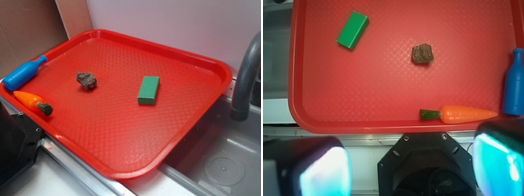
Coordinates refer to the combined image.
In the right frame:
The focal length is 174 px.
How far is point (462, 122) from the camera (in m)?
0.273
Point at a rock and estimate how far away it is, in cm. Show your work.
Position in the image: (422, 54)
Edges: (411, 54), (433, 54)
Size in pixels = 433 − 411 = 22 px
Actual size ≈ 3.5 cm
Depth = focal length × actual size ÷ size in pixels = 174 × 3.5 ÷ 22 = 27.7 cm
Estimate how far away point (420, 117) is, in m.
0.283
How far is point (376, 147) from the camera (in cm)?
28.6
